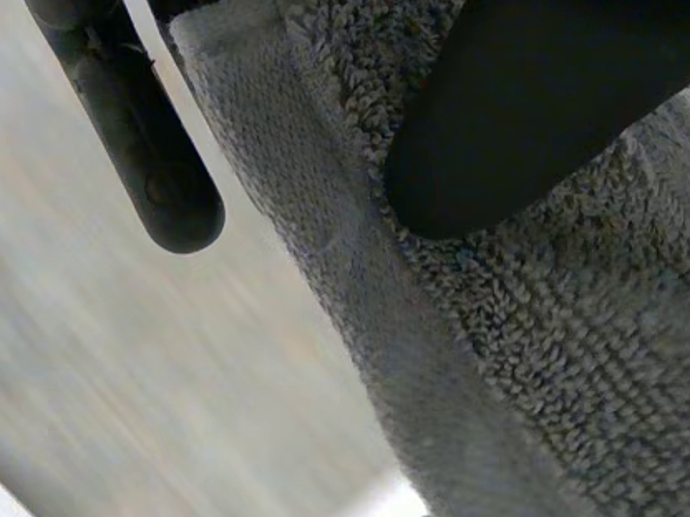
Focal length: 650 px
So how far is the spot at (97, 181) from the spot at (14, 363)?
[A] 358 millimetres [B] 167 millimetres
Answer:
B
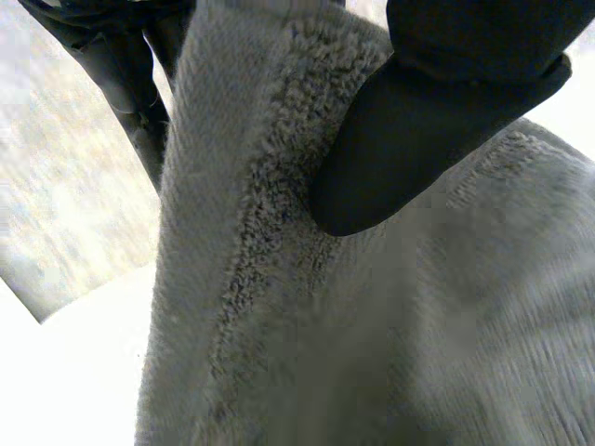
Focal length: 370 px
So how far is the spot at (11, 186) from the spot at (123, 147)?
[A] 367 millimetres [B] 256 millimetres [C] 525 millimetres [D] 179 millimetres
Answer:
D
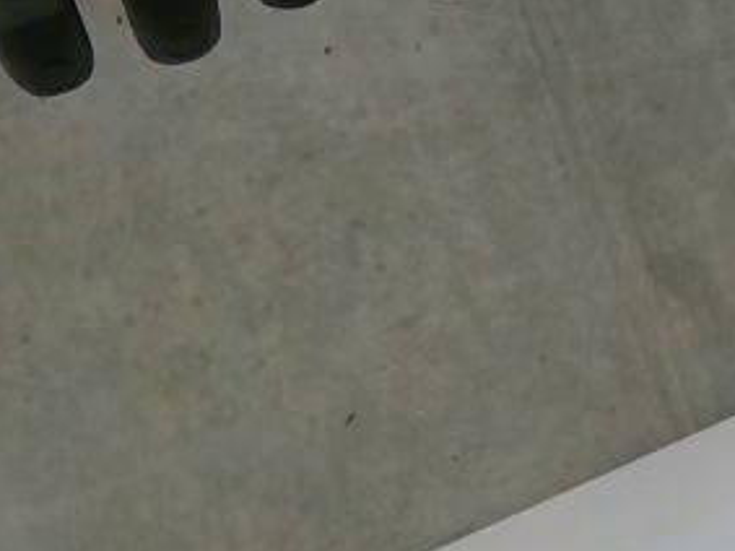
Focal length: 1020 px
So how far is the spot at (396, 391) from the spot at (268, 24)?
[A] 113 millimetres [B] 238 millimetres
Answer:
B
